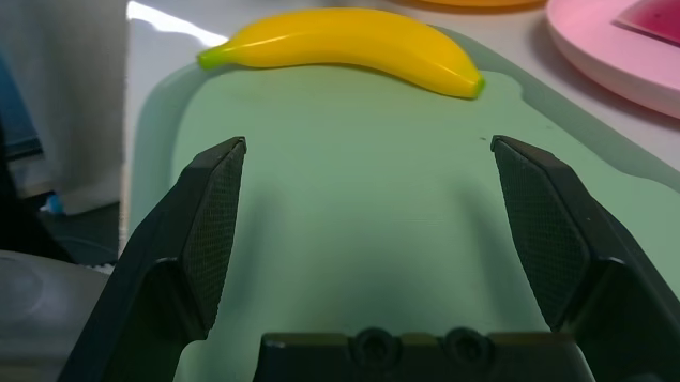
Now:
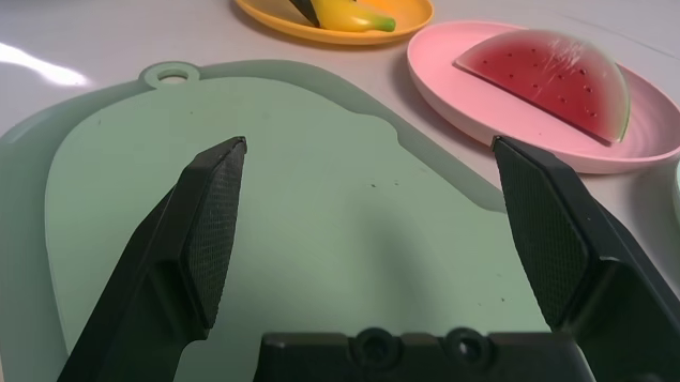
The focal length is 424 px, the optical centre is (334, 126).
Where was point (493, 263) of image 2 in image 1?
hidden
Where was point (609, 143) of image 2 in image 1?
out of view
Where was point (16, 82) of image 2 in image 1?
[181, 46]
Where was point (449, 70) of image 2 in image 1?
[606, 28]
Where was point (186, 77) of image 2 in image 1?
hidden
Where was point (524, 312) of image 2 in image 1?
hidden
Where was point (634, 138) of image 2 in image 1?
out of view
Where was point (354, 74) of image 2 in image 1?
[486, 35]
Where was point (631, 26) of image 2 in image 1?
out of view
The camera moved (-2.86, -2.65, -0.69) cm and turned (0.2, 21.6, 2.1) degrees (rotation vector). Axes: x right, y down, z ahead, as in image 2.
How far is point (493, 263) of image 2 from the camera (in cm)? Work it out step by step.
Same point in image 1: hidden, so can't triangulate
Depth: about 19.8 cm
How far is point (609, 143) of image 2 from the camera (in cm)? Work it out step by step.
Same point in image 1: out of view, so can't triangulate
Depth: about 28.9 cm
